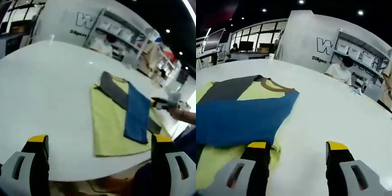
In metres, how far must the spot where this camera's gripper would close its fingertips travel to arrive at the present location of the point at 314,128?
0.051

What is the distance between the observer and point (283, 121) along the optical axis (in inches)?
6.47

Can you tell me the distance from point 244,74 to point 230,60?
109.55 inches

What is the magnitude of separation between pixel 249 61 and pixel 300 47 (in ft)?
7.050

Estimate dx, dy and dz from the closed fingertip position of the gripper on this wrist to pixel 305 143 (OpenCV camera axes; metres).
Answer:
(0.006, 0.016, 0.008)

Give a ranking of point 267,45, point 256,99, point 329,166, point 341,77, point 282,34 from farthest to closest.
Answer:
point 267,45, point 282,34, point 341,77, point 256,99, point 329,166

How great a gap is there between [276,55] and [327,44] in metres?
1.573

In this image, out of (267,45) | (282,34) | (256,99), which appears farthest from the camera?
(267,45)

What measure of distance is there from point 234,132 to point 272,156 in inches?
2.86

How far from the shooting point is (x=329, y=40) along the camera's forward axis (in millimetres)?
1984

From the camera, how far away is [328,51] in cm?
214.8

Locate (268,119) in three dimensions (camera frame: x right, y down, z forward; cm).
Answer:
(-4.8, 3.9, 15.3)

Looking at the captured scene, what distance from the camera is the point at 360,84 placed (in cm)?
165.0

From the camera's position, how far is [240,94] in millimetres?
205

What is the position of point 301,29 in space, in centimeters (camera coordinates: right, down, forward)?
(20.7, -214.9, 209.2)

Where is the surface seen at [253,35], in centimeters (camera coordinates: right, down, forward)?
(-228.5, -352.9, 351.5)

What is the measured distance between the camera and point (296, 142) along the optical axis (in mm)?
132

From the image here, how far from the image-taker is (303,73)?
0.654m

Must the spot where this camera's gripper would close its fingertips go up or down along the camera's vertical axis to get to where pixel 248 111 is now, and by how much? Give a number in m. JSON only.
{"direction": "up", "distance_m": 0.036}

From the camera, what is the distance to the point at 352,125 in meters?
0.203

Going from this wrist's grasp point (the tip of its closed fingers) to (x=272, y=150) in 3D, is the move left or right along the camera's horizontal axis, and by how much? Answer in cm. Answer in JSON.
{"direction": "left", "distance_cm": 4.6}

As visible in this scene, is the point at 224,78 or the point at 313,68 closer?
the point at 224,78

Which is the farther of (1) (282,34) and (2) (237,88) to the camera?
(1) (282,34)

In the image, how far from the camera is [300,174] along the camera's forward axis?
0.082m

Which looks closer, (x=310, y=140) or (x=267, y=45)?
(x=310, y=140)

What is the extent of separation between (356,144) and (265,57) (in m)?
2.714

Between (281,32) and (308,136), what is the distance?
2965 millimetres
